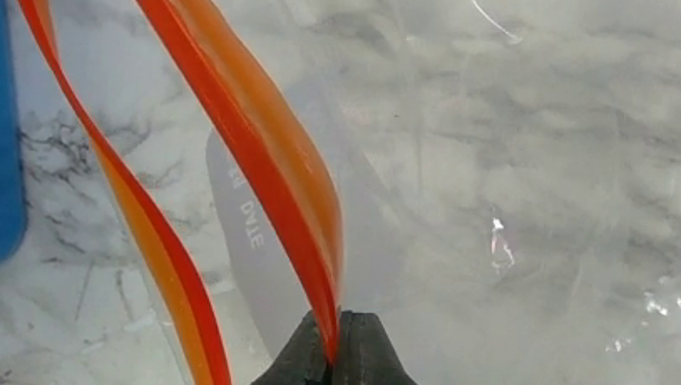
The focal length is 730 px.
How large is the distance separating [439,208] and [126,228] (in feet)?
0.517

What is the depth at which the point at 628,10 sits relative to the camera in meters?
0.310

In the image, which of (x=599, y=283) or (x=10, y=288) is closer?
(x=599, y=283)

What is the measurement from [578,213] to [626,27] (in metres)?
0.082

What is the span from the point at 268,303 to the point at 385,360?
23.5 cm

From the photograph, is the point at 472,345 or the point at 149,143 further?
the point at 149,143

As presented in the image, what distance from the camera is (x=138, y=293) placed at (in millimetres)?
360

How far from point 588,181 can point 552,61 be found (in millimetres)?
55

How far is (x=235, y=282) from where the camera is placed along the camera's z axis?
1.137 ft

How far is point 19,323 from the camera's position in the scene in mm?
378

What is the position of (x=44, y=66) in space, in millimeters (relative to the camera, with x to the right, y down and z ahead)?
(-155, -66, 392)

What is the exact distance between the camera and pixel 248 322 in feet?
1.122

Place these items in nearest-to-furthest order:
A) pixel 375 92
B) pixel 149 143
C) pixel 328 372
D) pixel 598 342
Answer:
pixel 328 372 → pixel 598 342 → pixel 375 92 → pixel 149 143

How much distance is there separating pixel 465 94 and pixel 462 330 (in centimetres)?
10.5

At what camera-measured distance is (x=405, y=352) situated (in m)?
0.319

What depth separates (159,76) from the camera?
14.63 inches

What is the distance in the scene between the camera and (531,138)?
1.032 feet

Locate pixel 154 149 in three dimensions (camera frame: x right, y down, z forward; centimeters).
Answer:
(-9.2, -2.1, 36.7)

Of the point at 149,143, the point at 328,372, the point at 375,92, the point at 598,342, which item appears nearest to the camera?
the point at 328,372

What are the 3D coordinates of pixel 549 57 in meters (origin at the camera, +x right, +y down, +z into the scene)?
(0.092, -0.059, 0.317)

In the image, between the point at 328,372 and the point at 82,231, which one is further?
the point at 82,231

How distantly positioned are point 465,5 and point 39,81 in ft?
0.739

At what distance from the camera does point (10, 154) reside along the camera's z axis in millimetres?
380
